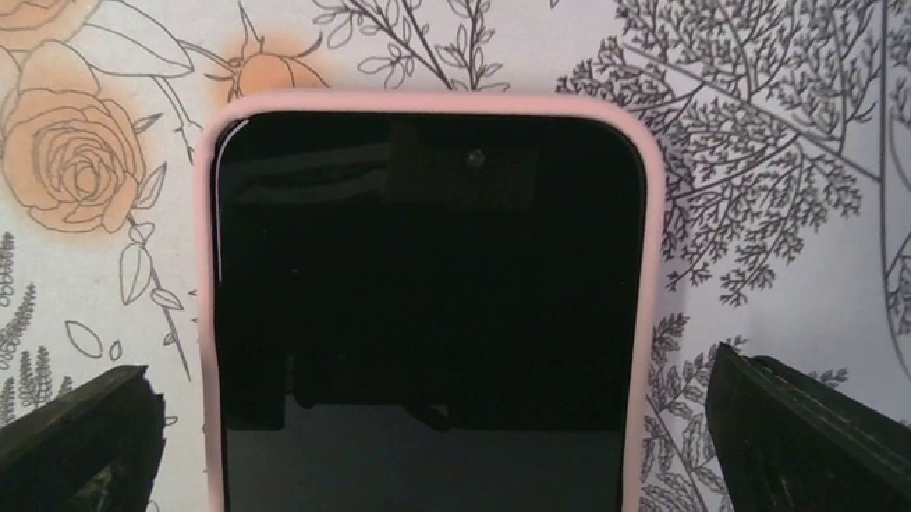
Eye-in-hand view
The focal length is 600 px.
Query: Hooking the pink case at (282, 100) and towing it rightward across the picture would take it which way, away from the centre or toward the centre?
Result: toward the centre
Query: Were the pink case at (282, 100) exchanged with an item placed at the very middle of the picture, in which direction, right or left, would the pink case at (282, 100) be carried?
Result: right
